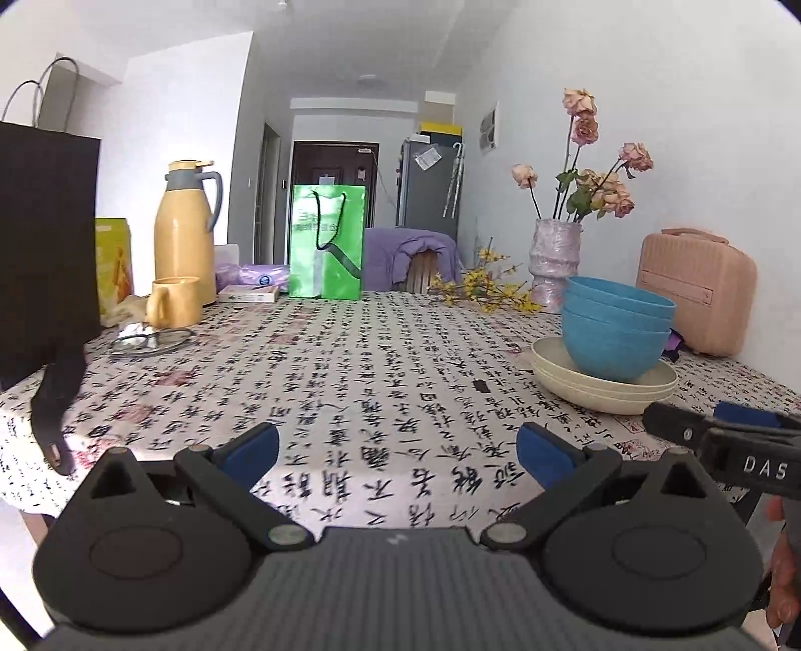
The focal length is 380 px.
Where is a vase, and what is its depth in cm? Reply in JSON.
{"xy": [557, 240], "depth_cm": 84.8}
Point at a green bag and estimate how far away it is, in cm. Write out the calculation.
Position in the image: (326, 238)
Endpoints: (290, 240), (363, 243)
Size in pixels = √((363 - 290)² + (243 - 240)²) = 73 px
Physical size ≈ 17.2 cm
Depth = focal length × physical size / size in pixels = 380 × 17.2 / 73 = 89.5 cm
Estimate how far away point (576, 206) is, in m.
0.804
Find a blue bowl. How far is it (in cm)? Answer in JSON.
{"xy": [607, 351], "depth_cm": 36.5}
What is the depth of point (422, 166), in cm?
319.5
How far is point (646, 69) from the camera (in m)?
0.775
